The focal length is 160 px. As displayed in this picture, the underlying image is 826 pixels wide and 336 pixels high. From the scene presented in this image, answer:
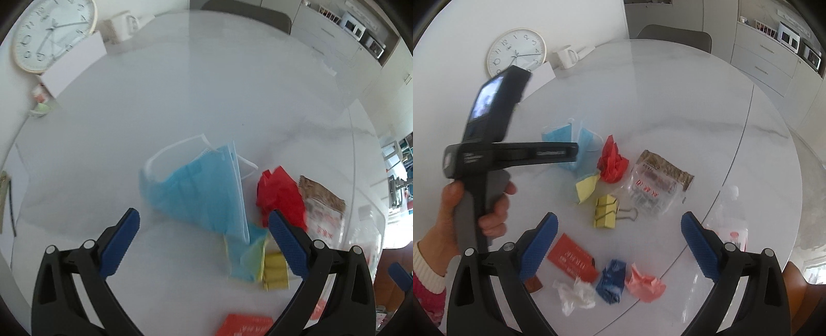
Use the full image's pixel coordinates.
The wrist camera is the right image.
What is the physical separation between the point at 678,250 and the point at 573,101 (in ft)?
1.465

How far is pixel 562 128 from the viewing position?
23.8 cm

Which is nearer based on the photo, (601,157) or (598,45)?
(601,157)

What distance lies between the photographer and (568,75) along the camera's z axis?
52.5 centimetres

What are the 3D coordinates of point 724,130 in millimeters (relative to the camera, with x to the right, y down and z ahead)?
(236, -93, 297)

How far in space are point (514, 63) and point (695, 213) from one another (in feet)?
2.493

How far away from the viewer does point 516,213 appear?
26.9 cm

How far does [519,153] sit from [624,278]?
20.4 cm

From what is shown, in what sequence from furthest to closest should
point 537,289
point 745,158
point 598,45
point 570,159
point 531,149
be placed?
point 598,45 → point 745,158 → point 537,289 → point 570,159 → point 531,149

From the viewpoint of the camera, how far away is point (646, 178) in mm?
251

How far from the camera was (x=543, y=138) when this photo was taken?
24.7 cm

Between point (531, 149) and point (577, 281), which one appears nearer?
point (531, 149)

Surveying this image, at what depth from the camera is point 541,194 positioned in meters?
0.283

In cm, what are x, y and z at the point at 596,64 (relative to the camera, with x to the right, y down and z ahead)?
(-9.6, -43.5, 54.0)

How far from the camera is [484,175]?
9.2 centimetres

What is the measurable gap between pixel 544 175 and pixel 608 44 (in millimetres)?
812

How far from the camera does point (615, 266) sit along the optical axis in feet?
0.628
